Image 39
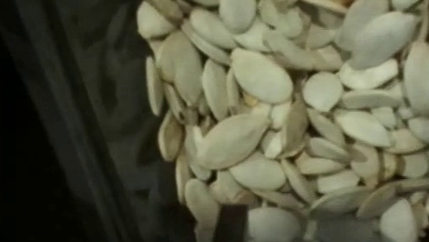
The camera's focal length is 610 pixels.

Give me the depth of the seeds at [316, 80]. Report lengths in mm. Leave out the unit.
188
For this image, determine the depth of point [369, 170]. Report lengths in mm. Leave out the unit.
194
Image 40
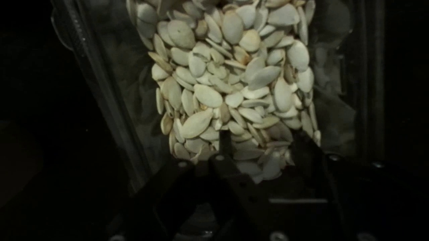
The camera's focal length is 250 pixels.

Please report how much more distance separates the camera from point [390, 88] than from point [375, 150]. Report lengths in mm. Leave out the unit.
56
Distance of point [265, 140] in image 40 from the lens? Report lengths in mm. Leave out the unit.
178
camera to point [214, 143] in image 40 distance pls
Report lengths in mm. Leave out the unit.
176
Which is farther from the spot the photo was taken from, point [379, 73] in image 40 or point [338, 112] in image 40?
point [338, 112] in image 40
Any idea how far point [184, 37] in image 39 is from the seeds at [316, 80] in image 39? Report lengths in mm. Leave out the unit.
42
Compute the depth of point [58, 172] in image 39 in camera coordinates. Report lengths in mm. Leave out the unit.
243
